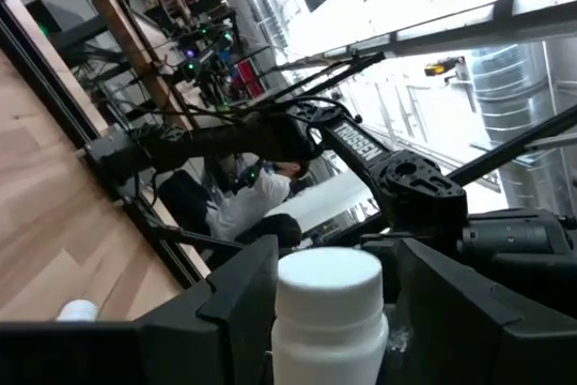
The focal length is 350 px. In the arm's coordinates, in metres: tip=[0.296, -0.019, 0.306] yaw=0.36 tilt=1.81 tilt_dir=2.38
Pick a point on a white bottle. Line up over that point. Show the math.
White bottle: at (325, 310)
Going straight down, the gripper lands at: (336, 259)
Offset right in the image ~ 0.011 m (measured parallel to the ground, though from here the point appears left of the landing spot)
Offset up in the image ~ -0.006 m
Image right, in the arm's axes = (cos(yaw), sin(yaw)) = (cos(0.36), sin(0.36)) = (0.936, 0.352)
Image up, in the arm's axes = (-sin(yaw), cos(yaw)) = (-0.352, 0.936)
Move = offset right * image right + offset up * image up = 0.011 * (0.936, 0.352) + (-0.006) * (-0.352, 0.936) = (0.012, -0.002) m
New position = tip + move = (0.296, -0.019) + (0.012, -0.002) = (0.308, -0.021) m
Length of the move = sqrt(0.012**2 + (-0.002)**2) = 0.012 m
Lined up already (within 0.02 m)? 0.012 < 0.02, so yes
